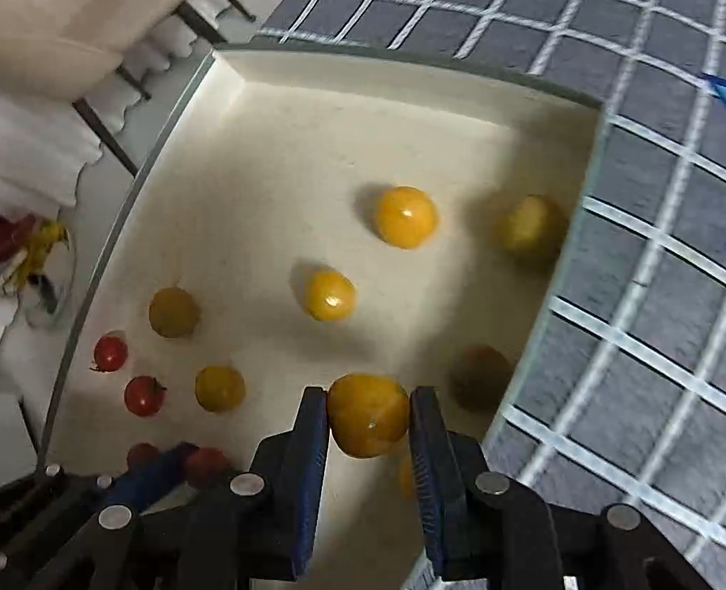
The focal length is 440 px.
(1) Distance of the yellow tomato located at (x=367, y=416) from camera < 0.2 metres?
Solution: Yes
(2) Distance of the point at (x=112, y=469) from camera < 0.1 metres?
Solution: No
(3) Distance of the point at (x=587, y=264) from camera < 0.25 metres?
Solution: Yes
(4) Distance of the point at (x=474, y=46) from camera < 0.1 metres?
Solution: No
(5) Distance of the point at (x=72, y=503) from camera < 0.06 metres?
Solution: No
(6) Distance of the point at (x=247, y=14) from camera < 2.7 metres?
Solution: Yes
